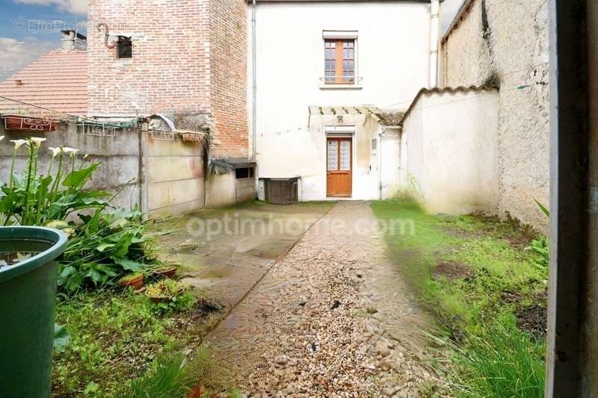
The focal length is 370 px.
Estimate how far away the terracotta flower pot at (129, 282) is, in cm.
338.9
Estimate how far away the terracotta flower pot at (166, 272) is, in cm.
376.4
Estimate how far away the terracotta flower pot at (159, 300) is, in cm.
311.2
